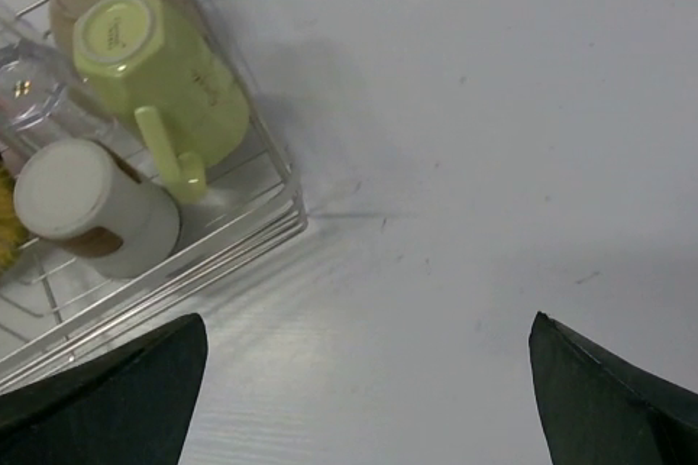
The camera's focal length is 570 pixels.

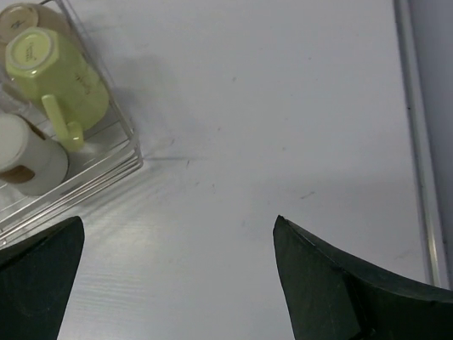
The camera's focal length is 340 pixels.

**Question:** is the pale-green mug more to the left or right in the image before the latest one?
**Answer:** Left

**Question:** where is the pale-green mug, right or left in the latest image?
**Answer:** Left

